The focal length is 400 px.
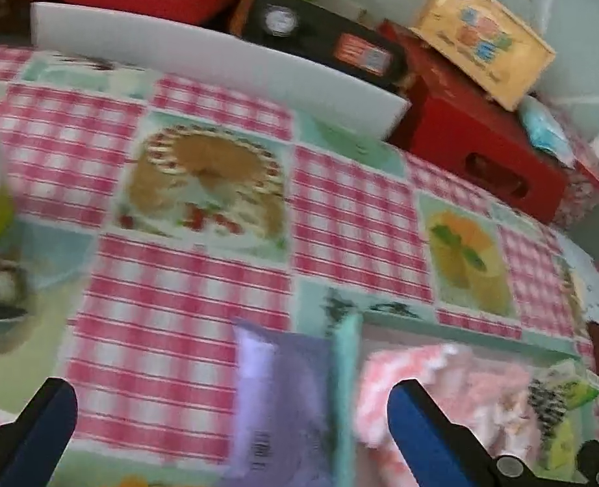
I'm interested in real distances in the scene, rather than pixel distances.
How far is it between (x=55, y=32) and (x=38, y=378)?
1.137ft

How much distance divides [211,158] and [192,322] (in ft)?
0.42

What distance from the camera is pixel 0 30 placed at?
38.5 cm

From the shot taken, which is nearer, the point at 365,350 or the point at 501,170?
the point at 365,350

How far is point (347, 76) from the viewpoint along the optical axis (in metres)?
0.39

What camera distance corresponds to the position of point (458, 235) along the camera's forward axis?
0.36 metres

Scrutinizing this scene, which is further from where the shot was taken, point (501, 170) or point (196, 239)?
point (501, 170)

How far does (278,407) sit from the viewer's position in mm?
186

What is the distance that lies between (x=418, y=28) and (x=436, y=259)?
41.2 centimetres

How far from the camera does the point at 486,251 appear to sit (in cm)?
37.4

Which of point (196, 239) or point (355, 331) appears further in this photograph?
point (196, 239)

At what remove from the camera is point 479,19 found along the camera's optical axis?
48.4 centimetres

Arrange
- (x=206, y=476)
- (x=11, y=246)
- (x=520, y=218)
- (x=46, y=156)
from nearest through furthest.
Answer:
1. (x=206, y=476)
2. (x=11, y=246)
3. (x=46, y=156)
4. (x=520, y=218)

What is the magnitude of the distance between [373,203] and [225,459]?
23.3cm

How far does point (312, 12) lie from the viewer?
343 millimetres

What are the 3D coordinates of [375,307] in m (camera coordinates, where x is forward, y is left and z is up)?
(0.273, -0.053, -0.043)

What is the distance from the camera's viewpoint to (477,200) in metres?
0.42

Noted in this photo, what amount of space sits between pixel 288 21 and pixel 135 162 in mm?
210

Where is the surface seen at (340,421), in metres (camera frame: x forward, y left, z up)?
(0.198, -0.025, -0.094)

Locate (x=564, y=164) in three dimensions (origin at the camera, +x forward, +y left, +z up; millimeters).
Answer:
(564, -460, 139)

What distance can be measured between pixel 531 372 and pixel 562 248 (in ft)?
0.85

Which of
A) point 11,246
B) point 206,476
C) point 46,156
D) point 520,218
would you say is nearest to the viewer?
point 206,476

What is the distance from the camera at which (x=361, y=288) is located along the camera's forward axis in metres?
0.28
